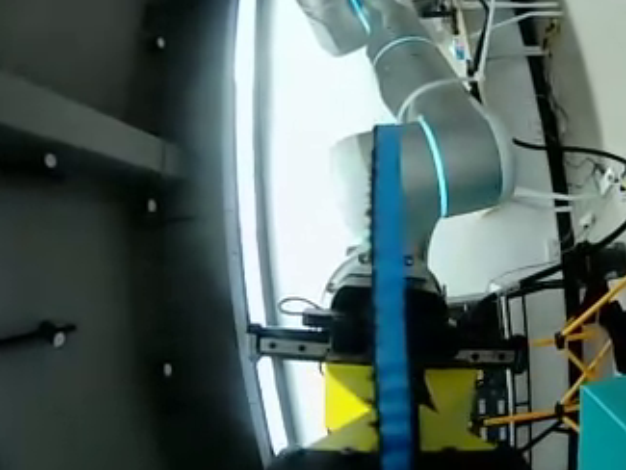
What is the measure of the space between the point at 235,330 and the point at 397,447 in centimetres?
321.0

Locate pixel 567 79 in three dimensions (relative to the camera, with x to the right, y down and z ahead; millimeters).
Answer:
(1729, -1154, 2314)

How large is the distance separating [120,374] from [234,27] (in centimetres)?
293.9

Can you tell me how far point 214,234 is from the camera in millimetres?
3235

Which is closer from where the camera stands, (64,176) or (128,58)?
(64,176)

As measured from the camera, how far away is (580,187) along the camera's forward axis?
7.805ft

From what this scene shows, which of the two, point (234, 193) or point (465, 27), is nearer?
point (465, 27)

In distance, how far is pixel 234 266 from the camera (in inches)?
119.29

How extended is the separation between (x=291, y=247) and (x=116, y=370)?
5.599 ft

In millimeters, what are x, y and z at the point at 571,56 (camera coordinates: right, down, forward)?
(1666, -1266, 2151)

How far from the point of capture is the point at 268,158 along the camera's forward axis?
3407mm

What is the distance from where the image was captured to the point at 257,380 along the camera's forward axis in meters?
3.00

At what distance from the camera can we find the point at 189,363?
3239 mm

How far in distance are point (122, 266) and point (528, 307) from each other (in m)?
3.13

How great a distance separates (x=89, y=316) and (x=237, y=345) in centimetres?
120.3

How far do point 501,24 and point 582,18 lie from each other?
2.719 feet

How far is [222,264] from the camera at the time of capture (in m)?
3.20

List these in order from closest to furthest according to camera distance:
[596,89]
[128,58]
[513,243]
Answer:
[596,89], [513,243], [128,58]

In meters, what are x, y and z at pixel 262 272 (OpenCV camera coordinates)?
(-0.393, 0.285, 3.140)

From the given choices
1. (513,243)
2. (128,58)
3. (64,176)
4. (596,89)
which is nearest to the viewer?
(596,89)

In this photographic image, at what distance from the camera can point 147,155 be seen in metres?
2.88

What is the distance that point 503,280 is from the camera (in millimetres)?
2756

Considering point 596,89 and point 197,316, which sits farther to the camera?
point 197,316
